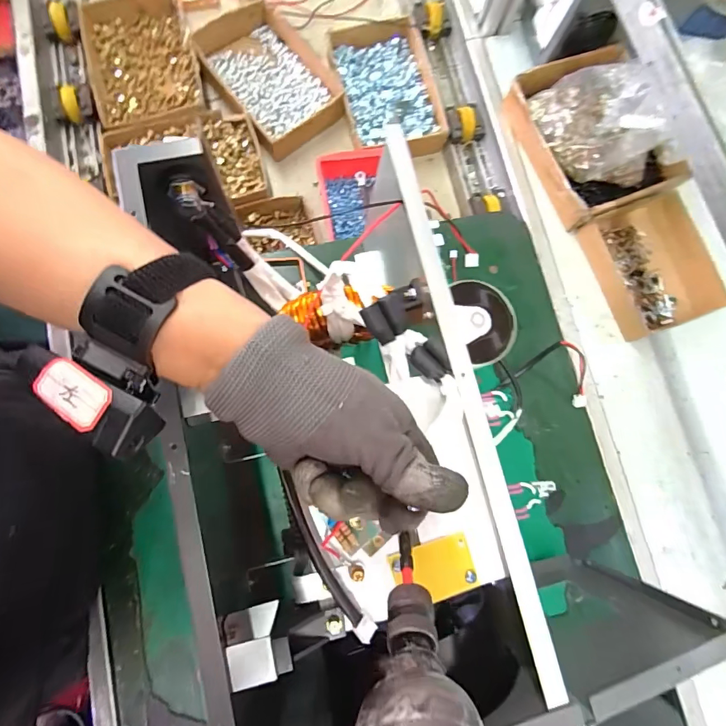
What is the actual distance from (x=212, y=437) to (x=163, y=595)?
18.7 cm

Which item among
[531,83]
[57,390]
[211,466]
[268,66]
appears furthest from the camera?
[268,66]

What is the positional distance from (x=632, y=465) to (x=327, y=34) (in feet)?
2.587

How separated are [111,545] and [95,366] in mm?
350

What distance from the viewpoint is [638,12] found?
1.218ft

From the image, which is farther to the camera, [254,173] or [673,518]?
[254,173]

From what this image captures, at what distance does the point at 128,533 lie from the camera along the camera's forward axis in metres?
0.480

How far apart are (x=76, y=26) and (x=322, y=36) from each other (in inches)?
14.48

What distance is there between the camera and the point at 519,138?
0.619m

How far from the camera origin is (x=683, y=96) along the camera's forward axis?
345mm

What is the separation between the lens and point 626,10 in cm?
38.0

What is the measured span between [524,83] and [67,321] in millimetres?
653

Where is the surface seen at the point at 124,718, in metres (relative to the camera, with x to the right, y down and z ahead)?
(-0.251, 0.374, 0.451)

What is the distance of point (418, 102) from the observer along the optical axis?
0.684m

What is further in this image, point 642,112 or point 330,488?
point 642,112

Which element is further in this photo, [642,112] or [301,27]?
[301,27]

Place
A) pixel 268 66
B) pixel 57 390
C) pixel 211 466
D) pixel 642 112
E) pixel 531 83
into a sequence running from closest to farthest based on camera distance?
pixel 57 390 → pixel 211 466 → pixel 642 112 → pixel 531 83 → pixel 268 66

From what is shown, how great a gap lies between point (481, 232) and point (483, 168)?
0.173 metres

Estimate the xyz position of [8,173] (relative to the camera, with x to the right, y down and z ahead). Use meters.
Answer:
(-0.167, -0.089, 0.201)

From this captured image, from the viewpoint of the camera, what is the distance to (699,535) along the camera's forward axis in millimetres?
538

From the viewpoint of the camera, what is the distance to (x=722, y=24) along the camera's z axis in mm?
643

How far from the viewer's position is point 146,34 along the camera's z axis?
0.668 metres

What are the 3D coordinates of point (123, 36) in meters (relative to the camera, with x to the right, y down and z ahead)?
(-0.372, -0.508, 0.665)
